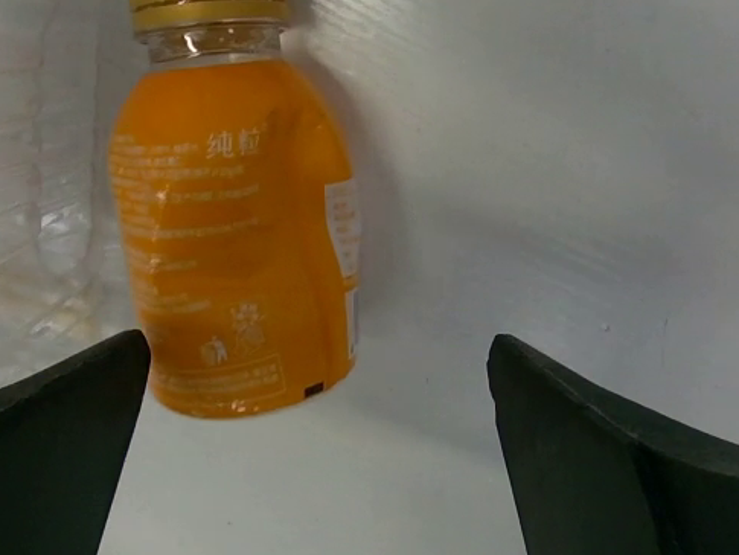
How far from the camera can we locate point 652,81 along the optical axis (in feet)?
0.539

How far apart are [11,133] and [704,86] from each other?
8.25 inches

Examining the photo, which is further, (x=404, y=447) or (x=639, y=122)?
(x=404, y=447)

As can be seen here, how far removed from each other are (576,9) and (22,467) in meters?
0.163

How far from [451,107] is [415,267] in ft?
0.169

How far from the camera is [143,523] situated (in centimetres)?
25.9

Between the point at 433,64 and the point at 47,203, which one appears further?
the point at 47,203

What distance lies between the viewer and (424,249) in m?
0.192

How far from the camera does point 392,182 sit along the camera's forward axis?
18.4cm

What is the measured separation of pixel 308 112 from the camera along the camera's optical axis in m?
0.145

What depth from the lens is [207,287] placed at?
141mm

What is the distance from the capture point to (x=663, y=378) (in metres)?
0.201

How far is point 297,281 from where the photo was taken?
0.150 metres

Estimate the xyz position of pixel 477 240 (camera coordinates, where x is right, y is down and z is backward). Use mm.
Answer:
(33, -12, -188)

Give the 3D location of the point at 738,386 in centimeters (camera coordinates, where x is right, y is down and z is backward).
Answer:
(12.0, 3.5, -19.9)

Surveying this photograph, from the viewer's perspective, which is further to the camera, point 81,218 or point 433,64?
point 81,218

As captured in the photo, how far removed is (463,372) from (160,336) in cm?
10.7

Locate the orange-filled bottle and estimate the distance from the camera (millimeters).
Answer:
[232, 197], 138 millimeters
